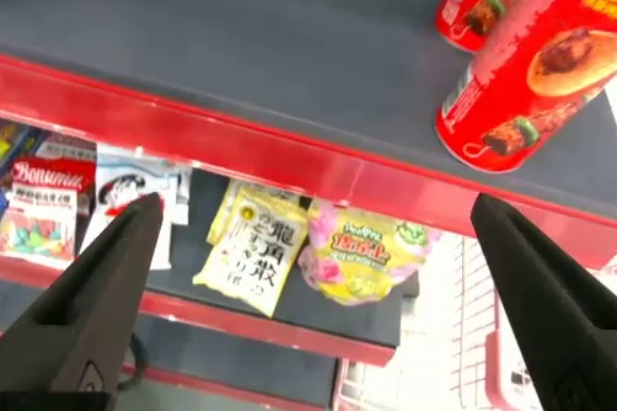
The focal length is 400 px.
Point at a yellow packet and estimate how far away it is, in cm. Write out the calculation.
Position in the image: (253, 254)
Endpoints: (232, 296), (275, 198)
Size in the image = sqrt((275 - 232)**2 + (296 - 198)**2) = 107 px
Physical size ~ 18.2 cm
Distance from the camera = focal length * physical size / size in the image = 400 * 18.2 / 107 = 68.0 cm
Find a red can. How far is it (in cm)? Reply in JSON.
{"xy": [564, 42], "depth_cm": 19.3}
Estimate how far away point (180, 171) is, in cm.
66.8
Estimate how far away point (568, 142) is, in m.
0.295
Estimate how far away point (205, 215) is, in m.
0.679
